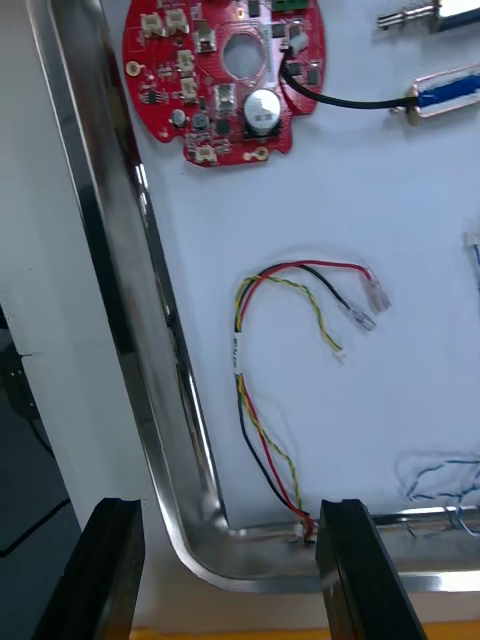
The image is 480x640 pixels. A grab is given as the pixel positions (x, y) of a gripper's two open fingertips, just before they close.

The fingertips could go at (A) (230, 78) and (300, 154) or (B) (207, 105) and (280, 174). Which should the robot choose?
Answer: A

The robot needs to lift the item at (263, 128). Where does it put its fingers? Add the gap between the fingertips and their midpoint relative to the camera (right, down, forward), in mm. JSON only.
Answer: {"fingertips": [[228, 138], [305, 97]], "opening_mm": 38, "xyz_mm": [16, -91, 177]}

